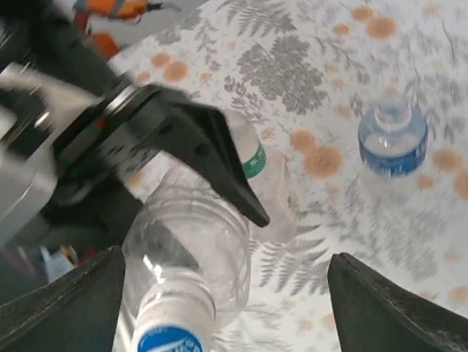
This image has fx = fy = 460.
Measured at the fingertips, my distance to the blue-label bottle at (393, 139) is 12.5 in.
For alignment with the white bottle cap at (172, 349), the direction of travel is left.
